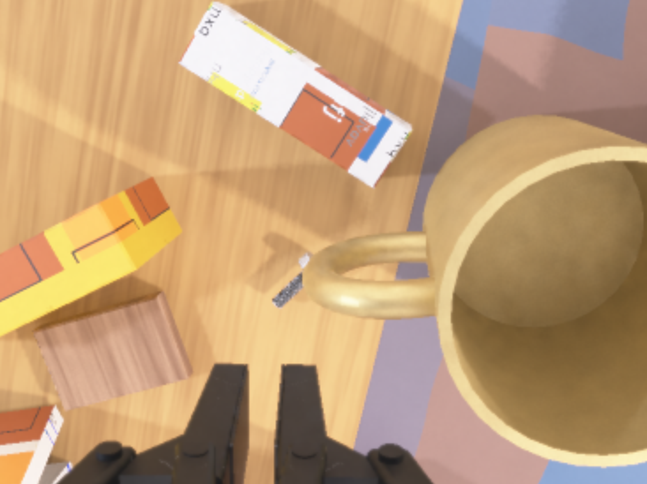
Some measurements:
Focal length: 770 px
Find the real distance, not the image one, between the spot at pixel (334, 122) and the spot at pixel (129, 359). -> about 0.12 m
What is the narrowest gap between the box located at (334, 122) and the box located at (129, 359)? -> about 0.08 m
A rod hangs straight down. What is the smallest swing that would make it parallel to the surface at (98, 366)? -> about 90 deg
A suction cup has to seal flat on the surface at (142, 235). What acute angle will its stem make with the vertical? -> about 90 deg
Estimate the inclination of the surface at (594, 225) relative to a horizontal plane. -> about 0 deg
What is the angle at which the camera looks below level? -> about 76 deg
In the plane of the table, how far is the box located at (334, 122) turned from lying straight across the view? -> about 32 deg
